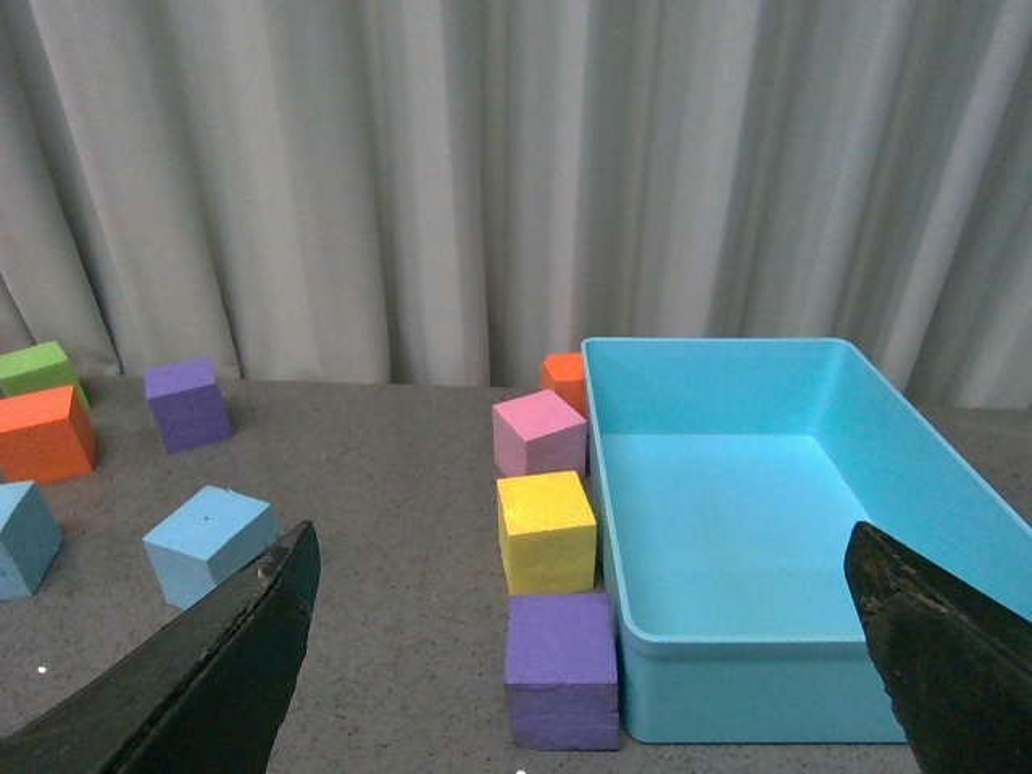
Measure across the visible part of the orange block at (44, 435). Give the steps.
True size ~ 8.5 cm
Endpoints: (35, 391), (54, 481)
Size in the image = sqrt((54 - 35)**2 + (481 - 391)**2) = 92 px
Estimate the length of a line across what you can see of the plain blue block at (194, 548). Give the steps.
True size ~ 8.1 cm
Endpoints: (158, 576), (258, 500)
Size in the image = sqrt((258 - 158)**2 + (576 - 500)**2) = 126 px
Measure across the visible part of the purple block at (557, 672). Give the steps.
True size ~ 5.8 cm
Endpoints: (504, 674), (616, 670)
Size in the image = sqrt((616 - 504)**2 + (674 - 670)**2) = 112 px
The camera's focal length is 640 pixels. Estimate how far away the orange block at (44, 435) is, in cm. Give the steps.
Distance from the camera = focal length * true size / size in the image = 640 * 8.5 / 92 = 59.1 cm
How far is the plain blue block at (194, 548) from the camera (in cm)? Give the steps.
Distance from the camera = focal length * true size / size in the image = 640 * 8.1 / 126 = 41.1 cm
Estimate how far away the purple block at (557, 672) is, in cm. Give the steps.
Distance from the camera = focal length * true size / size in the image = 640 * 5.8 / 112 = 33.1 cm
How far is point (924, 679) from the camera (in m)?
0.082
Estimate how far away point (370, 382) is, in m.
0.727
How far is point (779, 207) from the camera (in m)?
0.652
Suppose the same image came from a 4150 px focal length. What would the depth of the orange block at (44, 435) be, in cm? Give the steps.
Distance from the camera = focal length * true size / size in the image = 4150 * 8.5 / 92 = 383.4 cm
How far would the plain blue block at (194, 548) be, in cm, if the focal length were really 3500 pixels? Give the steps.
Distance from the camera = focal length * true size / size in the image = 3500 * 8.1 / 126 = 225.0 cm
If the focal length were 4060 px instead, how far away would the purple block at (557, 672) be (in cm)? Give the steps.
Distance from the camera = focal length * true size / size in the image = 4060 * 5.8 / 112 = 210.2 cm
